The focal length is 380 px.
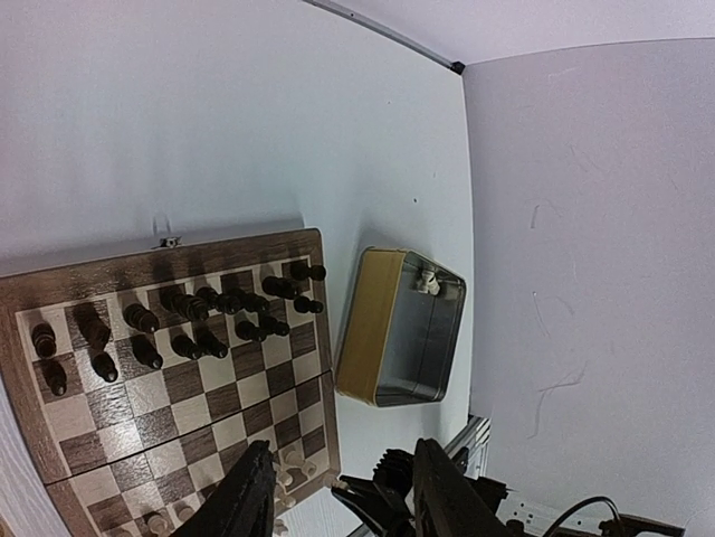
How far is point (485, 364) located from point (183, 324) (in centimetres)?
65.7

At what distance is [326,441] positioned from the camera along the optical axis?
1.259ft

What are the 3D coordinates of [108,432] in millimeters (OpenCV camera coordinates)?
(-169, 121, 216)

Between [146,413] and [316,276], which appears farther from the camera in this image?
[316,276]

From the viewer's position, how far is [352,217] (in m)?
0.432

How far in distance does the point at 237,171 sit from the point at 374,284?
194 mm

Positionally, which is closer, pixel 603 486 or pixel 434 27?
pixel 434 27

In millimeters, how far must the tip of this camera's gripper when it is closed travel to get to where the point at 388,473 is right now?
193

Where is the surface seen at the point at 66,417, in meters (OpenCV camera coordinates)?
(-0.189, 0.104, 0.193)

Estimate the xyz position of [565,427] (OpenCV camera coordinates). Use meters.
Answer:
(0.447, 0.338, 0.639)

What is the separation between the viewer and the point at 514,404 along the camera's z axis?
2.336 ft

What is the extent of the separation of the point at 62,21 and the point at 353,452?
551 millimetres

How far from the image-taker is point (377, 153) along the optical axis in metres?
0.461

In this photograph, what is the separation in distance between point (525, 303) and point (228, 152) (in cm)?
59.9

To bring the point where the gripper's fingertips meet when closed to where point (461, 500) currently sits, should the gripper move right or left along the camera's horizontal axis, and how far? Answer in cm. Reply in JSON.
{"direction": "right", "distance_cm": 2.3}

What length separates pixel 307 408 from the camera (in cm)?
36.1

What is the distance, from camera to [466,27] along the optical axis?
491 mm

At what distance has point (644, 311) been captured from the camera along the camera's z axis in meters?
0.521

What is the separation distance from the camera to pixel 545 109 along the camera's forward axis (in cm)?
58.1

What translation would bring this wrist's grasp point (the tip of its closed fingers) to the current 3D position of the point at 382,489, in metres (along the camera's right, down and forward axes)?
(0.027, 0.115, 0.153)

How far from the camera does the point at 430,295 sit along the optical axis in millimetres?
564

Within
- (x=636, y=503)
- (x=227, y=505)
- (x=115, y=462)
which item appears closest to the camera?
(x=227, y=505)

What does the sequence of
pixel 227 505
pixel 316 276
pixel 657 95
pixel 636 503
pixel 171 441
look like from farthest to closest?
pixel 636 503
pixel 657 95
pixel 316 276
pixel 171 441
pixel 227 505

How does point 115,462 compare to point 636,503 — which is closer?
point 115,462

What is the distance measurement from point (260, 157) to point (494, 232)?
0.509 m

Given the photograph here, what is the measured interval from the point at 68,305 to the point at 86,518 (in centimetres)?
16.4

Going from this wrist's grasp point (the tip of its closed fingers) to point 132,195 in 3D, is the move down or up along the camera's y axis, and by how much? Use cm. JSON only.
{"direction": "up", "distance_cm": 10.3}
